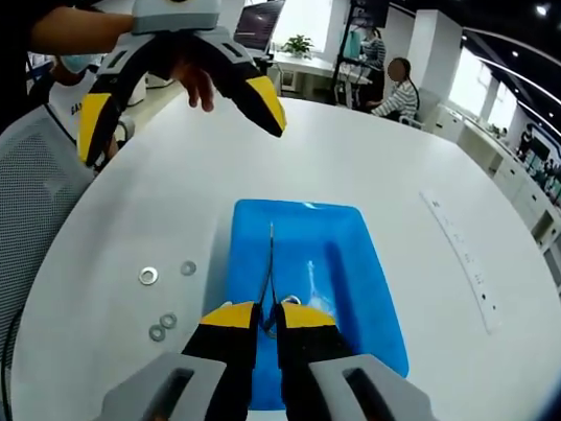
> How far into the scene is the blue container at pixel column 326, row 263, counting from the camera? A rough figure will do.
Roughly 22 cm from the viewpoint.
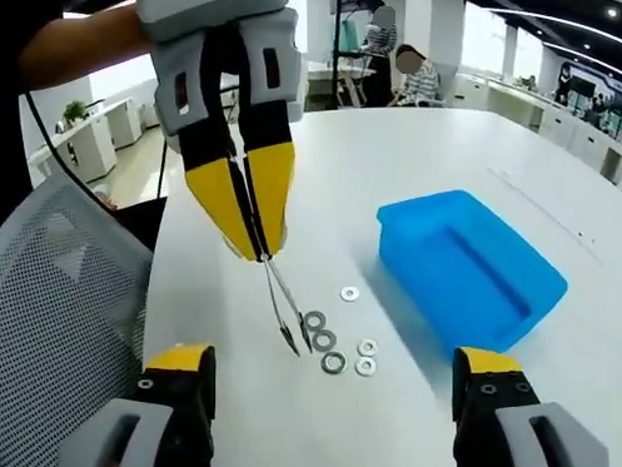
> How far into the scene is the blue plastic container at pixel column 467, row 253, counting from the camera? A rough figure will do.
Roughly 25 cm from the viewpoint.
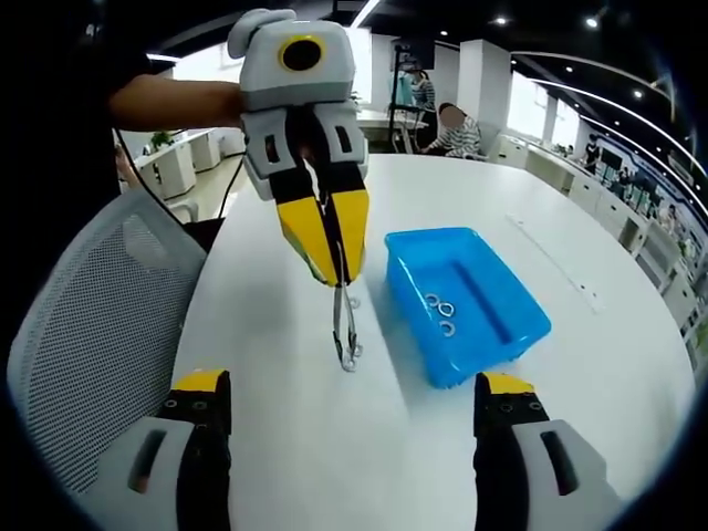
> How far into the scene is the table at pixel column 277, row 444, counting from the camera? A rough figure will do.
Roughly 14 cm from the viewpoint.
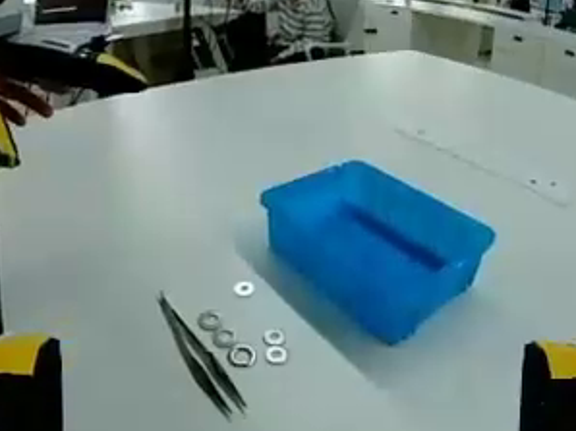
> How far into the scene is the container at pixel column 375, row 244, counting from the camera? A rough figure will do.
Roughly 37 cm from the viewpoint.
